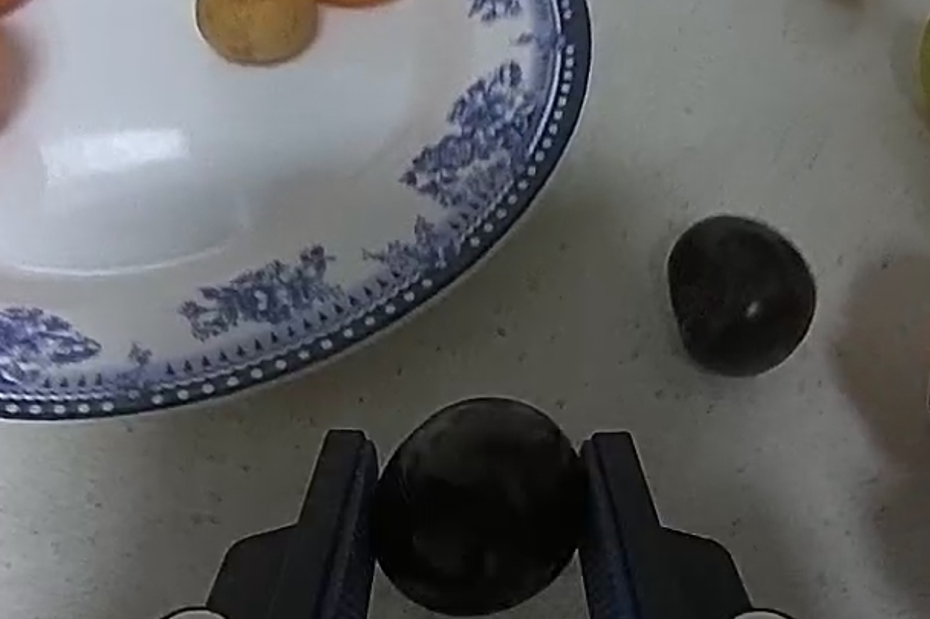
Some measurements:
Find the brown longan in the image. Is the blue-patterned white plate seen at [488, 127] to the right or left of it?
right
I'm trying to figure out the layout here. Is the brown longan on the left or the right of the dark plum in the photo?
left
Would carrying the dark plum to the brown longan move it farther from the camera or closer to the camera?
farther
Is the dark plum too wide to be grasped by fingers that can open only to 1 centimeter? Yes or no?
yes
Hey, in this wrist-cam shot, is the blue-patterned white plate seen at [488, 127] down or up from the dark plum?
up
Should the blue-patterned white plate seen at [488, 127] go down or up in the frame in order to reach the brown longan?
up
